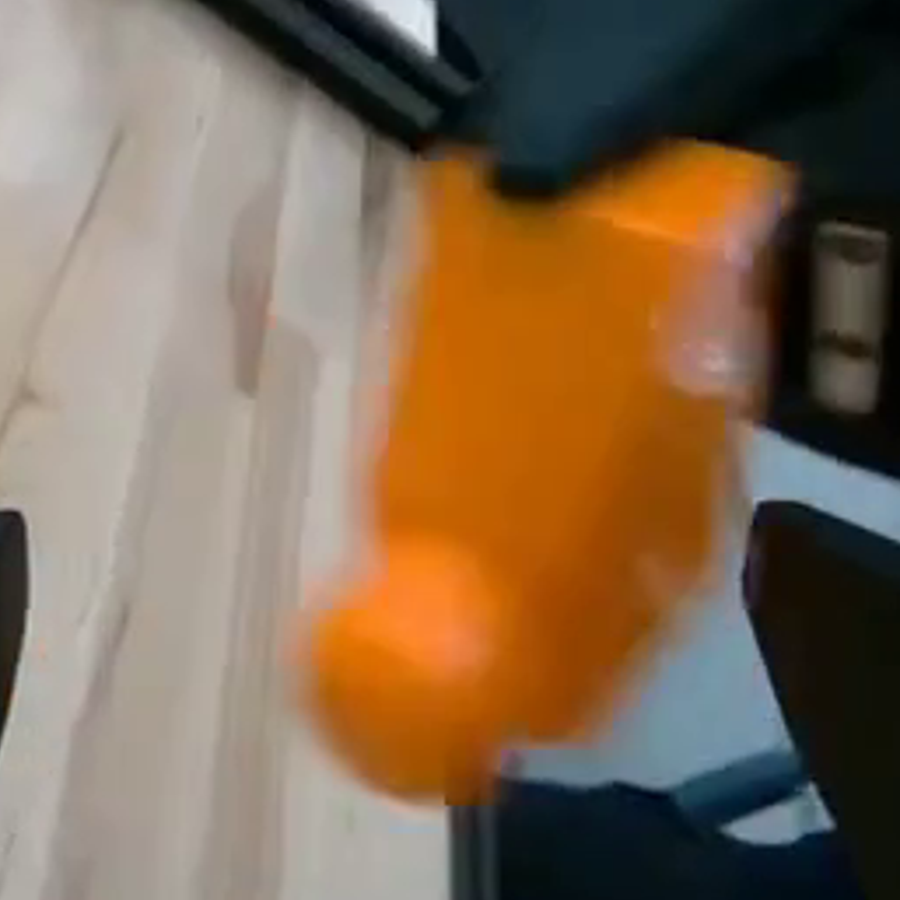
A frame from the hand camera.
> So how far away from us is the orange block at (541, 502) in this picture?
11.8 centimeters.
